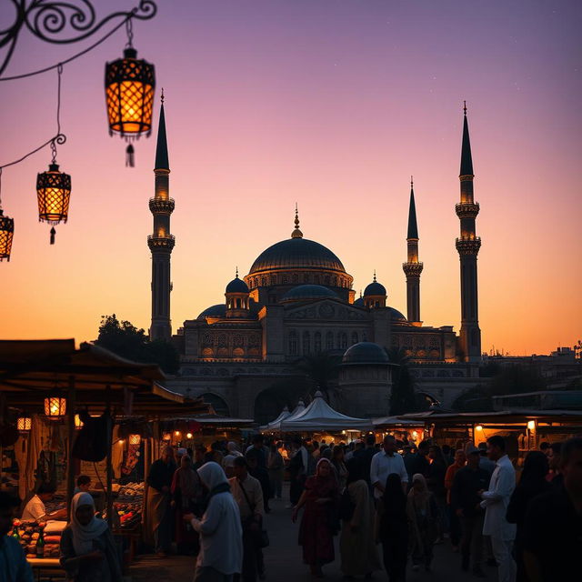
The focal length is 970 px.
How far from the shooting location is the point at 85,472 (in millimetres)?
14477

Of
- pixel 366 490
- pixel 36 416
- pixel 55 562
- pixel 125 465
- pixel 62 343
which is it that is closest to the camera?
pixel 62 343

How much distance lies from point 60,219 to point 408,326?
70.5 metres

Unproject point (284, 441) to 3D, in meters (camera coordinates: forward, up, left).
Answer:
(35.34, -5.48, 0.25)

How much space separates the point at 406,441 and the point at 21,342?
21299 mm

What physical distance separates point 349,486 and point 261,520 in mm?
1331

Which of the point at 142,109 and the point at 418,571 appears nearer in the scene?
the point at 142,109

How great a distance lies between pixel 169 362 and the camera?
210 ft

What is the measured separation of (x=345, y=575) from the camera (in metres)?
9.77

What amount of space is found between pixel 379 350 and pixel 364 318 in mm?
19082

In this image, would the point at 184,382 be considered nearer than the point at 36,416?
No

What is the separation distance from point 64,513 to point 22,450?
3.50 meters

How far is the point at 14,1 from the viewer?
5.37 metres

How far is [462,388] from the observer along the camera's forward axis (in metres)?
71.1

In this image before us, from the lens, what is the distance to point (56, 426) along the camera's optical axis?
449 inches

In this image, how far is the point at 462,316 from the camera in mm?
73500

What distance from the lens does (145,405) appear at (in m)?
11.1

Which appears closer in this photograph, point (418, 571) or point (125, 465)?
point (418, 571)

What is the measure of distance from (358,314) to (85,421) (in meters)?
66.6

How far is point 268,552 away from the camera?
11820mm

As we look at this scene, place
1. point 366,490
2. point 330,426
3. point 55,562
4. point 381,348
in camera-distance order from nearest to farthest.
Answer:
1. point 55,562
2. point 366,490
3. point 330,426
4. point 381,348

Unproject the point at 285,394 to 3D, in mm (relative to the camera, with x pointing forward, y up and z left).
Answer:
(63562, -6762, 387)

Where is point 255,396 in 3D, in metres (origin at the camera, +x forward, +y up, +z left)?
(66.50, -7.20, 2.40)
